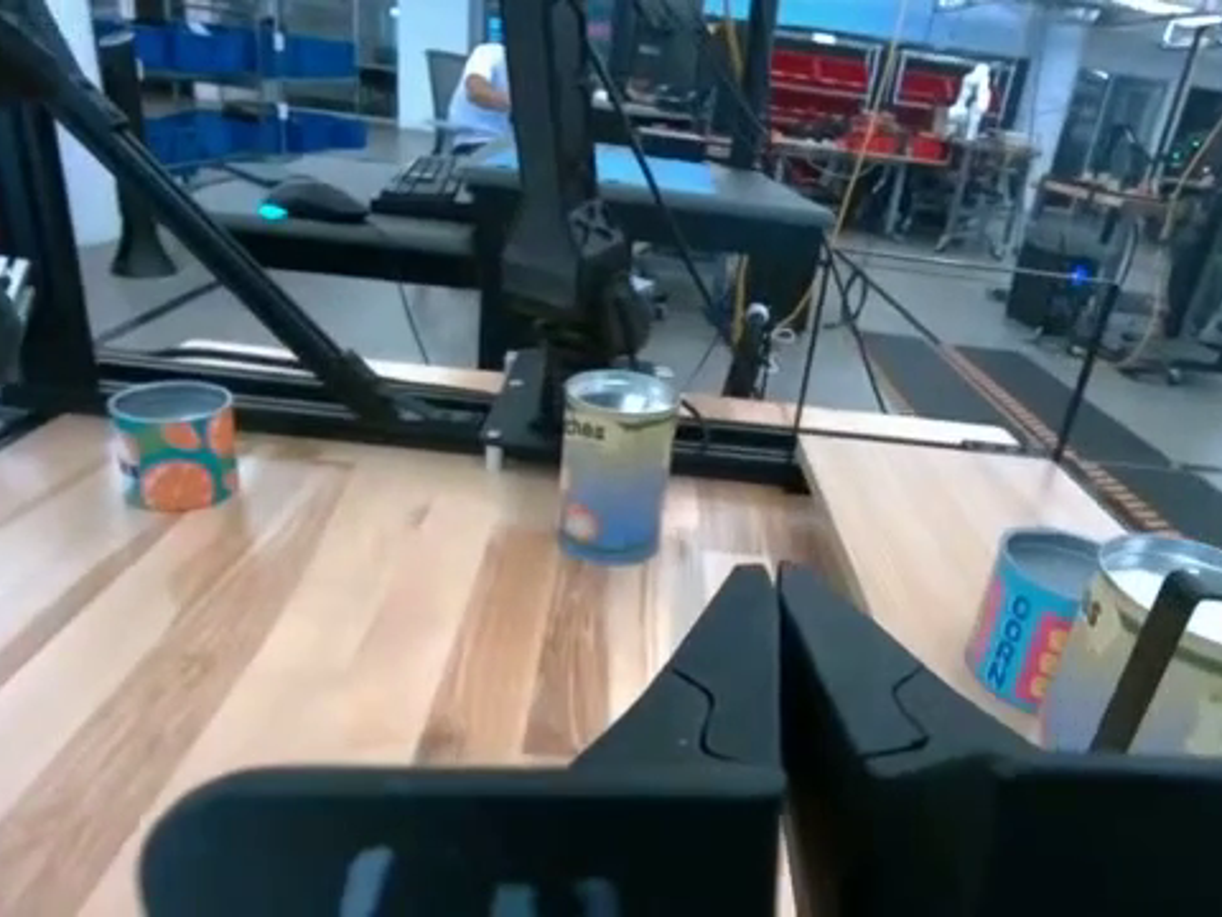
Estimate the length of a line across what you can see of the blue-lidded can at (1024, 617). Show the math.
Physical span: about 7.7 cm
Endpoints: (994, 693), (1059, 532)
Span in pixels = sqrt((1059 - 994)^2 + (693 - 532)^2) = 174 px
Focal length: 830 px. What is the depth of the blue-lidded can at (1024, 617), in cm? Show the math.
Distance from the camera = focal length * physical span / span in pixels = 830 * 7.7 / 174 = 36.7 cm
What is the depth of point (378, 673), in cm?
38.7
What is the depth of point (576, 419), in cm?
47.2
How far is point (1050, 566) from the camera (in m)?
0.351
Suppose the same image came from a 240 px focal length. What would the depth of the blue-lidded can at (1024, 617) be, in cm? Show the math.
Distance from the camera = focal length * physical span / span in pixels = 240 * 7.7 / 174 = 10.6 cm
